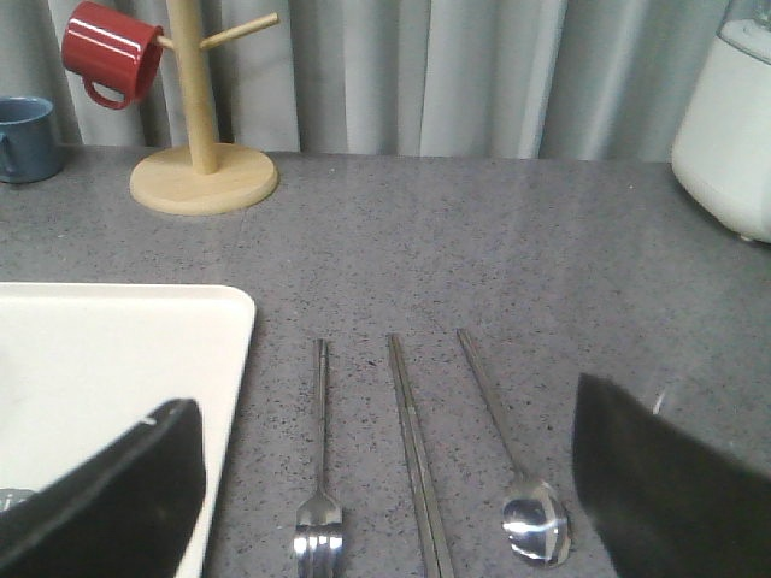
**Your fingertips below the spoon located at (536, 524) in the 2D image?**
no

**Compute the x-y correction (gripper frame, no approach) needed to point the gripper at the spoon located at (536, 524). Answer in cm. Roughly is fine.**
right by 8 cm, down by 17 cm

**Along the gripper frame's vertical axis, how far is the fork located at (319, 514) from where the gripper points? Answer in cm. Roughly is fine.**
down by 15 cm

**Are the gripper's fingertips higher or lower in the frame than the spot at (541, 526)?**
higher

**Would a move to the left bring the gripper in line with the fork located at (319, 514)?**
yes

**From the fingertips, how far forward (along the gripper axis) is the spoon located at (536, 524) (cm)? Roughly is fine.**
16 cm

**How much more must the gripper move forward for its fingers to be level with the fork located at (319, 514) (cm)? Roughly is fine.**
15 cm

